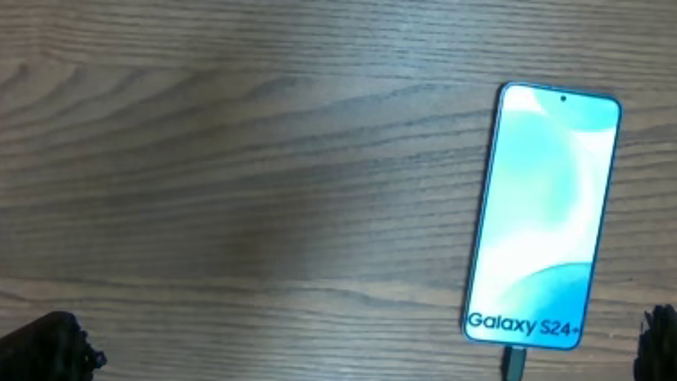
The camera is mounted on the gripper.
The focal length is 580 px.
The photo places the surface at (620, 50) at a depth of 13.2 in.
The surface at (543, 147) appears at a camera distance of 13.2 in.
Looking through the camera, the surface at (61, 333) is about 3.7 in away.
